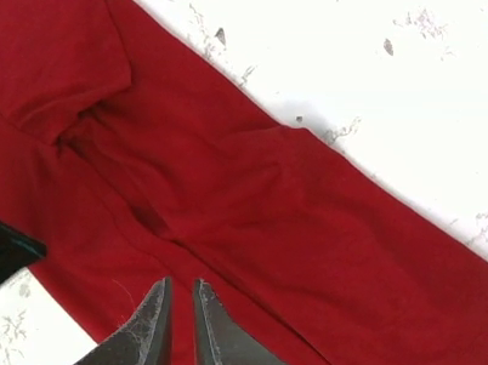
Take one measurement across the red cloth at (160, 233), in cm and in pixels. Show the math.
Real size: about 23.6 cm
Edges: (86, 328), (260, 109)
Size in the image = sqrt((260 - 86)^2 + (328 - 109)^2) = 280 px
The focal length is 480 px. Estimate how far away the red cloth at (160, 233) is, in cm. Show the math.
Distance from the camera = focal length * real size / size in the image = 480 * 23.6 / 280 = 40.5 cm
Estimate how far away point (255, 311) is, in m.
0.367
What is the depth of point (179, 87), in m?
0.386
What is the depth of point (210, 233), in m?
0.381
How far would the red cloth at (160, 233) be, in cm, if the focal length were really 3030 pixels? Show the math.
Distance from the camera = focal length * real size / size in the image = 3030 * 23.6 / 280 = 255.4 cm
